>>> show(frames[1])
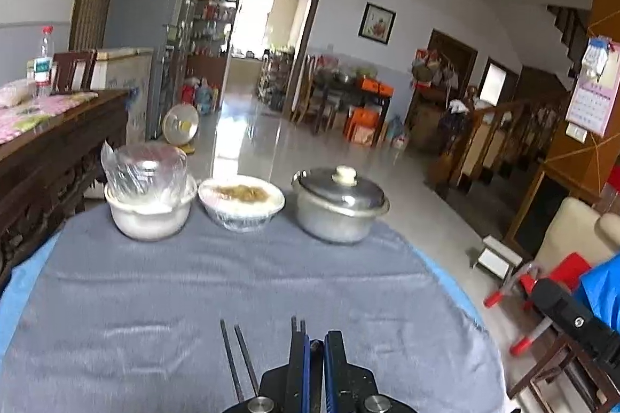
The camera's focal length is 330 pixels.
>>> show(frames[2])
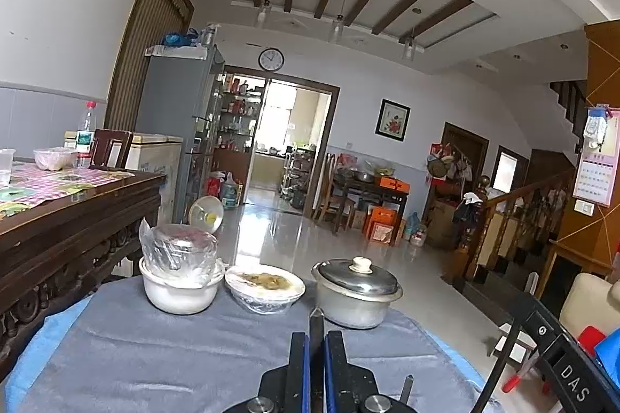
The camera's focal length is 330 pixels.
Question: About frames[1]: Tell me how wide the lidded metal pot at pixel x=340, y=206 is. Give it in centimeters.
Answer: Somewhere near 20.3 centimeters.

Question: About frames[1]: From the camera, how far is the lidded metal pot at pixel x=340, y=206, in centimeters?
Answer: Its depth is about 63.8 centimeters.

